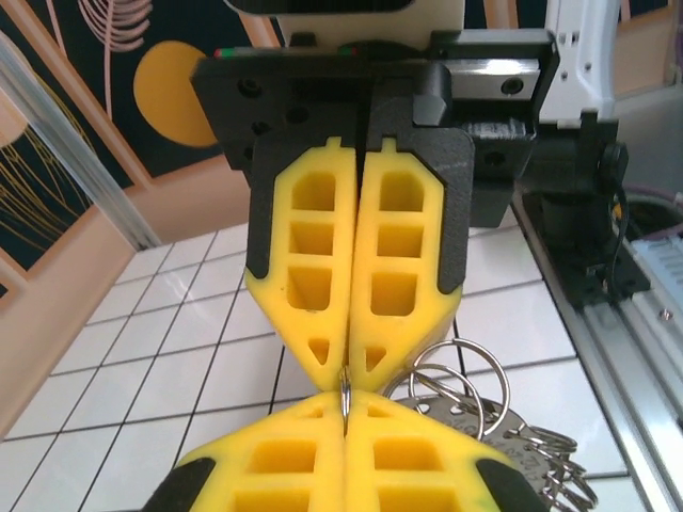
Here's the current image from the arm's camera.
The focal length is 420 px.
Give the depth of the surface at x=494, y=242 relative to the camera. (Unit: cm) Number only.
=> 51.3
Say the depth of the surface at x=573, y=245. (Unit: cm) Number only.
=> 44.1
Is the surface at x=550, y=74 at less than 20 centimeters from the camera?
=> yes
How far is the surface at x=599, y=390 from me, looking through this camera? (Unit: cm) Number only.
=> 33.8
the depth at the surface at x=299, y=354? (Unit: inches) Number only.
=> 3.8
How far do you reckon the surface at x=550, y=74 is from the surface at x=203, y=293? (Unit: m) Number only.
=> 0.611
